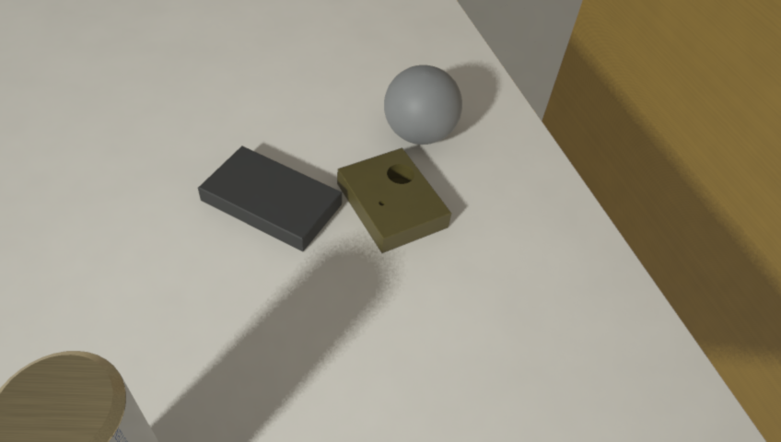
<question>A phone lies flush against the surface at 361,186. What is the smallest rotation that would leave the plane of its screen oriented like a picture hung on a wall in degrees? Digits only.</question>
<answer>90</answer>
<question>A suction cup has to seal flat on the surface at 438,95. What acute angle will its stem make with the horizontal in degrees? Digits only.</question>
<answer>52</answer>
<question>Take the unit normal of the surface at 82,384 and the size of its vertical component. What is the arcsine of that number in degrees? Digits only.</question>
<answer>90</answer>
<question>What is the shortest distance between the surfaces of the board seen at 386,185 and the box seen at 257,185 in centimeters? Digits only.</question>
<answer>0.6</answer>
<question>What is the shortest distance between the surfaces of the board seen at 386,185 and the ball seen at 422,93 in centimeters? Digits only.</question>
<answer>1.0</answer>
